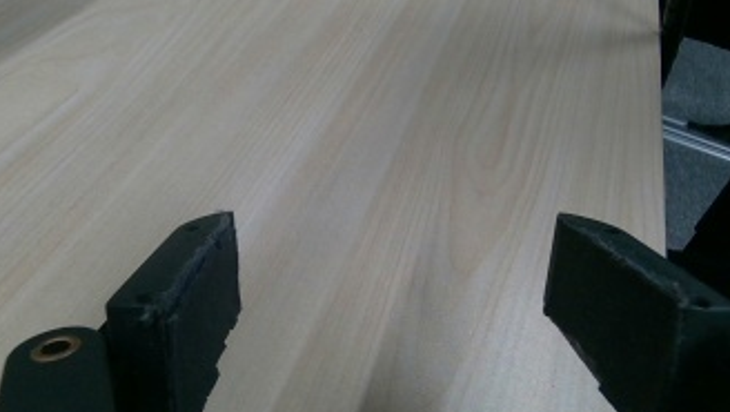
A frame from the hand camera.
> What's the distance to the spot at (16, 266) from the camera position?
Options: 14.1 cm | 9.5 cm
14.1 cm
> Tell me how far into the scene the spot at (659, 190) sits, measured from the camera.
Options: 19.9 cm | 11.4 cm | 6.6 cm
19.9 cm
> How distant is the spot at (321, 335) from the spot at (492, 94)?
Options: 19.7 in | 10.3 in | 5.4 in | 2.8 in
5.4 in
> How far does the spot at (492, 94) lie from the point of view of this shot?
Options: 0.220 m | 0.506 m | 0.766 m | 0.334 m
0.220 m
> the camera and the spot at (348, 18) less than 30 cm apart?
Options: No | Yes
Yes
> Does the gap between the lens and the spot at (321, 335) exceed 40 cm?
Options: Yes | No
No
